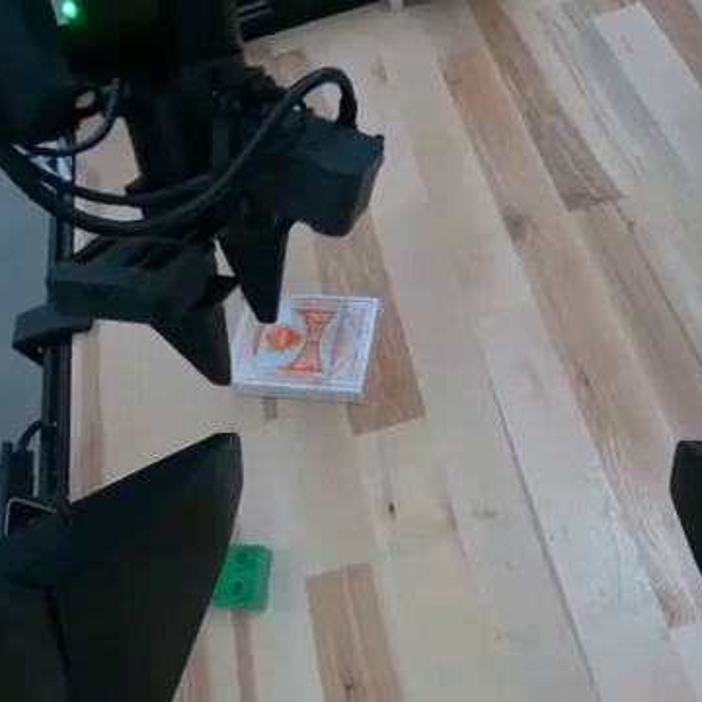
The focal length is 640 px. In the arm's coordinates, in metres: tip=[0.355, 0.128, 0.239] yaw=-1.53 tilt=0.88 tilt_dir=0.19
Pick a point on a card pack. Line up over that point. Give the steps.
Card pack: pixel (307, 350)
Where the gripper would land: (506, 623)
Gap right in the image: about -0.111 m
Gap up in the image: about 0.159 m
Image right, in the arm's axes = (cos(yaw), sin(yaw)) = (cos(-1.53), sin(-1.53)) = (0.041, -0.999)
Image up, in the arm's axes = (-sin(yaw), cos(yaw)) = (0.999, 0.041)
Move = gap right * image right + gap up * image up = -0.111 * (0.041, -0.999) + 0.159 * (0.999, 0.041) = (0.154, 0.117) m
New position = tip + move = (0.355, 0.128) + (0.154, 0.117) = (0.509, 0.245) m
Length of the move = sqrt(0.154^2 + 0.117^2) = 0.193 m
Lined up before the move (within 0.02 m)? 0.193 >= 0.02, so no
